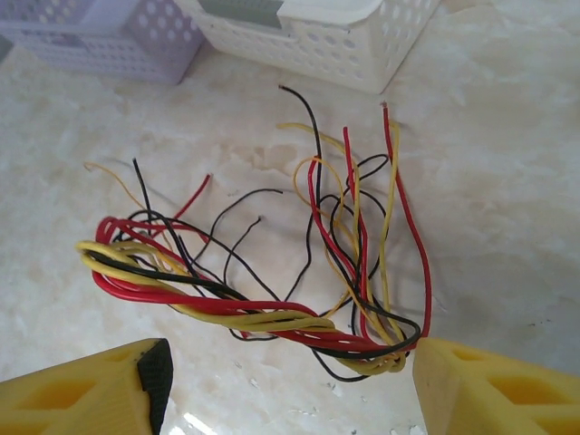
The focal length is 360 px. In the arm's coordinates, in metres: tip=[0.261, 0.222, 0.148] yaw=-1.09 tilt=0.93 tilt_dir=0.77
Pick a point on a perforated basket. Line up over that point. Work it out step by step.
Perforated basket: at (143, 40)
Going straight down, the gripper lands at: (332, 363)
Error right in the image ~ -0.163 m
Error up in the image ~ 0.268 m
Image right, in the arm's axes = (cos(yaw), sin(yaw)) = (cos(-1.09), sin(-1.09)) = (0.462, -0.887)
Image up, in the arm's axes = (-sin(yaw), cos(yaw)) = (0.887, 0.462)
Move = error right * image right + error up * image up = -0.163 * (0.462, -0.887) + 0.268 * (0.887, 0.462) = (0.162, 0.268) m
Target = tip + move = (0.261, 0.222) + (0.162, 0.268) = (0.423, 0.490) m
Distance to move = sqrt(0.162**2 + 0.268**2) = 0.313 m
Lined up before moving (within 0.02 m)? 0.313 >= 0.02, so no
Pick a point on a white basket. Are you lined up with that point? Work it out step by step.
White basket: at (349, 43)
Going straight down, the gripper lands at: (332, 363)
Error right in the image ~ 0.014 m
Error up in the image ~ 0.195 m
Image right, in the arm's axes = (cos(yaw), sin(yaw)) = (cos(-1.09), sin(-1.09)) = (0.462, -0.887)
Image up, in the arm's axes = (-sin(yaw), cos(yaw)) = (0.887, 0.462)
Move = error right * image right + error up * image up = 0.014 * (0.462, -0.887) + 0.195 * (0.887, 0.462) = (0.179, 0.078) m
Target = tip + move = (0.261, 0.222) + (0.179, 0.078) = (0.440, 0.300) m
Distance to move = sqrt(0.179**2 + 0.078**2) = 0.195 m
Lined up (within 0.02 m)? 0.195 >= 0.02, so no
